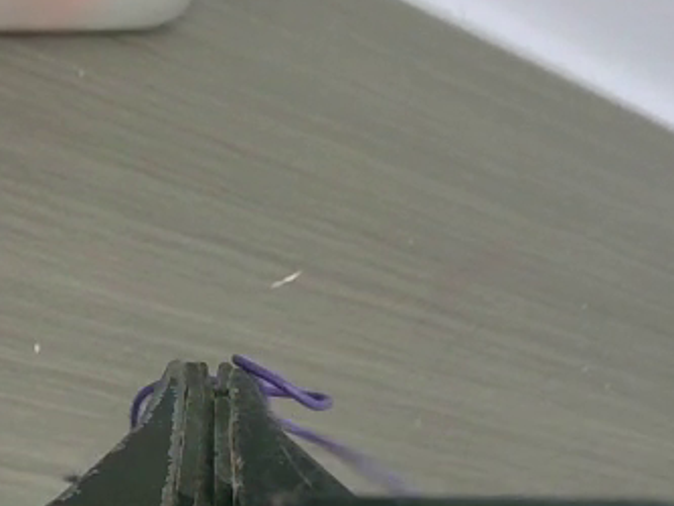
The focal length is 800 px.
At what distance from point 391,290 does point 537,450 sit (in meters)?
0.133

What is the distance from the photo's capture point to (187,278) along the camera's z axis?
0.430 m

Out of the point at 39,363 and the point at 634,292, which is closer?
the point at 39,363

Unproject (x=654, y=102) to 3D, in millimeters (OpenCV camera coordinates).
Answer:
(311, -148, 841)

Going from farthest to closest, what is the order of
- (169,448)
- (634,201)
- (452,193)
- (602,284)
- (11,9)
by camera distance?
(634,201) → (602,284) → (452,193) → (11,9) → (169,448)

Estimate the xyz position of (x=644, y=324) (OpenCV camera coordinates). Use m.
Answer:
(0.231, 0.055, 0.636)

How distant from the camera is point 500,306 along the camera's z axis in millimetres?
558

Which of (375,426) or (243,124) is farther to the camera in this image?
(243,124)

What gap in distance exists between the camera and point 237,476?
3.58 inches

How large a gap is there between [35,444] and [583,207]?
492 mm

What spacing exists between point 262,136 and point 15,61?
0.160 metres

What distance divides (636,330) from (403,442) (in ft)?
0.854

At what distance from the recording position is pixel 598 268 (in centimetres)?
64.2

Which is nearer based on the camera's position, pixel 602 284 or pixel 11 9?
pixel 11 9

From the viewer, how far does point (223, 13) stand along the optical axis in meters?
0.564

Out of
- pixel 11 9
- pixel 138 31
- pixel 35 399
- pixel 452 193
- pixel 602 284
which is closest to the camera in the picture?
pixel 35 399

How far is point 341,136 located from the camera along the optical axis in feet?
1.844

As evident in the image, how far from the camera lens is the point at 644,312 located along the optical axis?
2.112 feet

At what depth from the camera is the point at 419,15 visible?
0.703 meters

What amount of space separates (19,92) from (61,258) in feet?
0.357

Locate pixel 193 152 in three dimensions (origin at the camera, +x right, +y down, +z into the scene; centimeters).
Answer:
(-8.8, -6.1, 48.0)

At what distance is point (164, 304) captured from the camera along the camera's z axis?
41.3 cm

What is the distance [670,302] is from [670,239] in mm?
75
